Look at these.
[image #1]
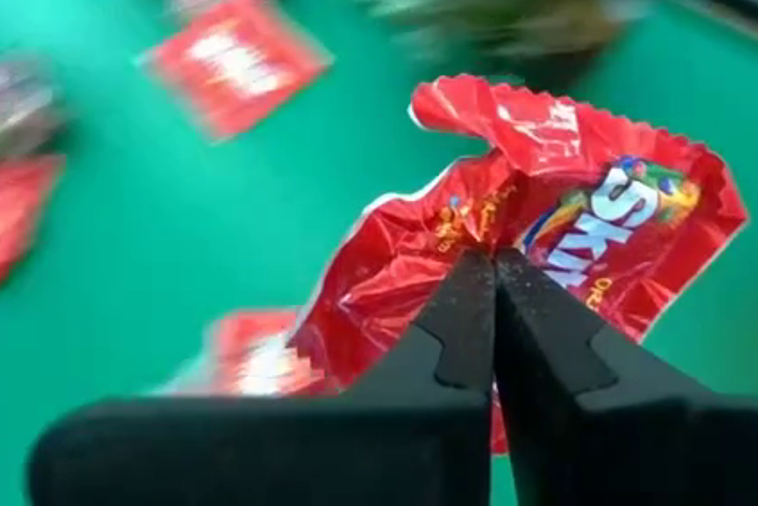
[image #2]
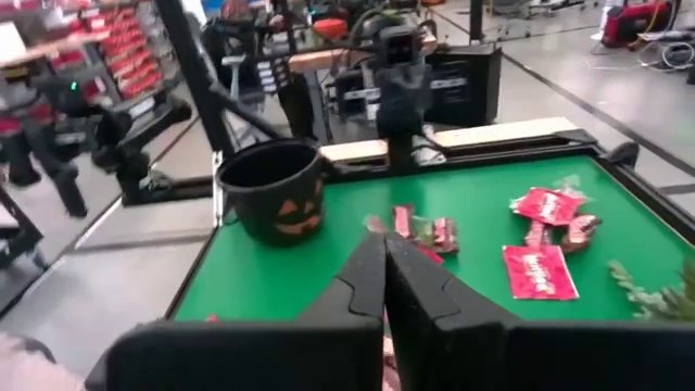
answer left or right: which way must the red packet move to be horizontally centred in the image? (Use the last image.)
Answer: left
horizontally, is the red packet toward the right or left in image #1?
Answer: left
